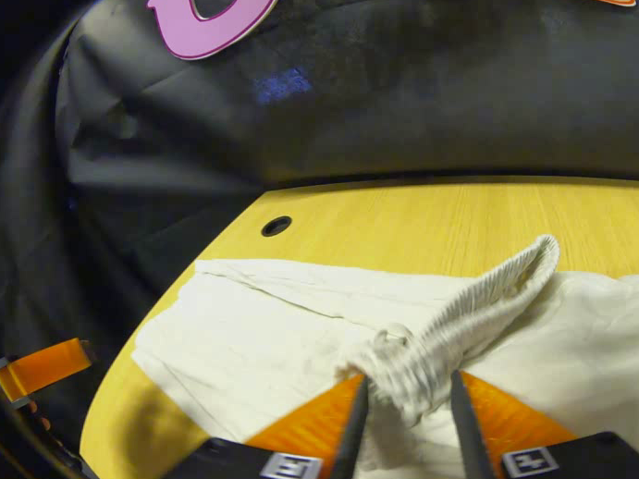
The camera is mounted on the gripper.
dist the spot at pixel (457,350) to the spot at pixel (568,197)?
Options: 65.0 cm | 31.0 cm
31.0 cm
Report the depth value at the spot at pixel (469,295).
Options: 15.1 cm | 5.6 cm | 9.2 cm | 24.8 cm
15.1 cm
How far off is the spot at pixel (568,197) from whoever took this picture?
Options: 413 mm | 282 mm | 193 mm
282 mm
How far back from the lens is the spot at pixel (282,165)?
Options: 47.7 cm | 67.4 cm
47.7 cm
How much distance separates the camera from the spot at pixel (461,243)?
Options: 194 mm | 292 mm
292 mm
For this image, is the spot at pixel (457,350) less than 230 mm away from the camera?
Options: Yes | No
Yes
